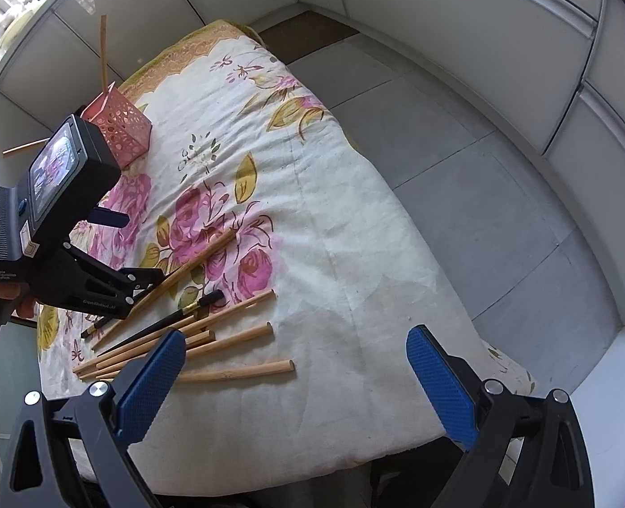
The surface at (348, 142) lies at roughly 22.4 cm from the camera.
The surface at (113, 292) appears at a camera distance of 16.6 cm.
The depth offset of the surface at (357, 106) relative to the surface at (291, 184) is 41.3 cm.
The distance between the camera and the surface at (247, 163) comes out to 24.5 cm.
The estimated depth of the surface at (319, 463) from the camera is 14.9 cm.
The depth of the surface at (64, 274) is 12.7 cm.
